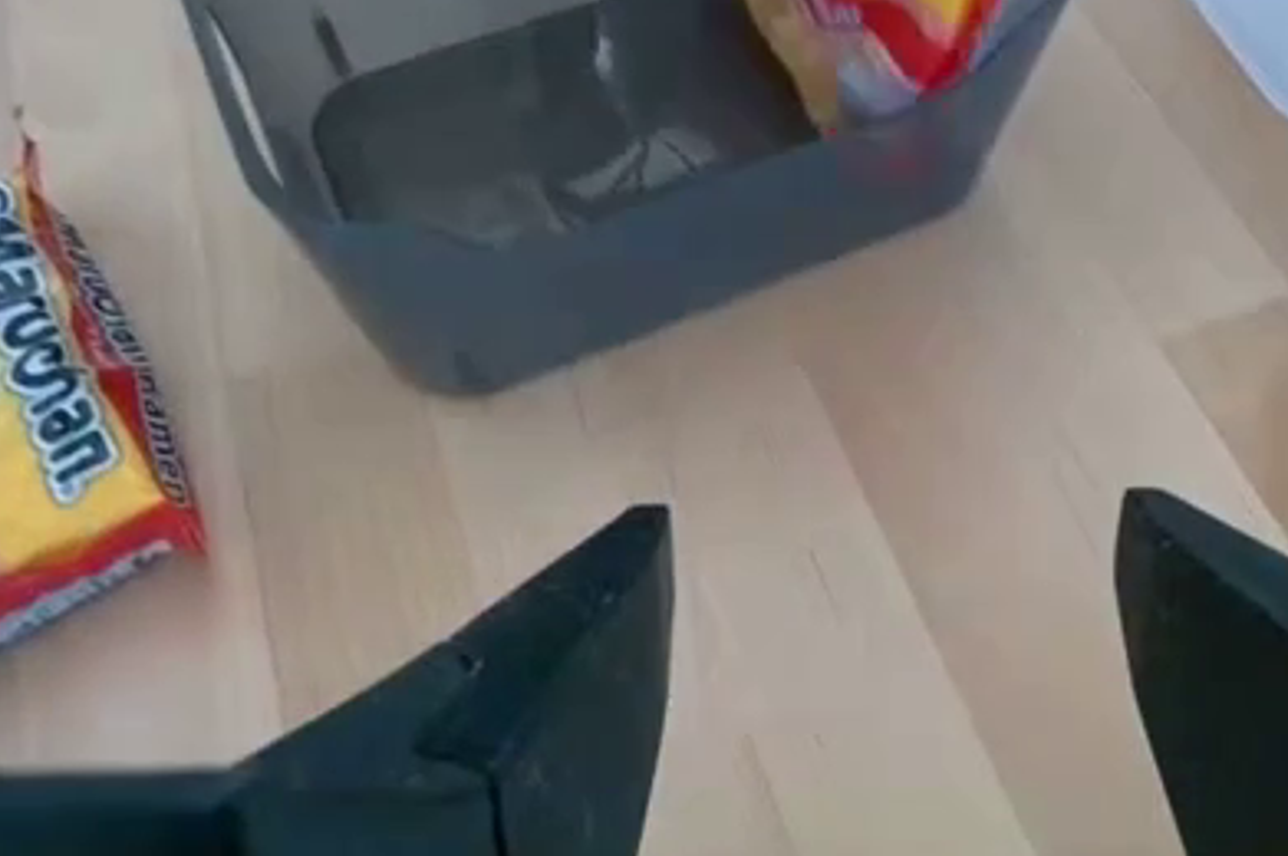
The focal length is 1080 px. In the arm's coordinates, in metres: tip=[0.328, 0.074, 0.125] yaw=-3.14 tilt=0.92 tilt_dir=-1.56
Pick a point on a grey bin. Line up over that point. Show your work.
Grey bin: pixel (604, 149)
Where the gripper would land: (848, 811)
Offset right in the image: about -0.067 m
Offset up in the image: about 0.183 m
Image right, in the arm's axes = (cos(yaw), sin(yaw)) = (cos(-3.14), sin(-3.14)) = (-1.000, -0.002)
Image up, in the arm's axes = (-sin(yaw), cos(yaw)) = (0.002, -1.000)
Move = offset right * image right + offset up * image up = -0.067 * (-1.000, -0.002) + 0.183 * (0.002, -1.000) = (0.067, -0.183) m
Target = tip + move = (0.328, 0.074) + (0.067, -0.183) = (0.395, -0.109) m
Length of the move = sqrt(0.067^2 + (-0.183)^2) = 0.195 m
Lined up before the move (within 0.02 m)? 0.195 >= 0.02, so no
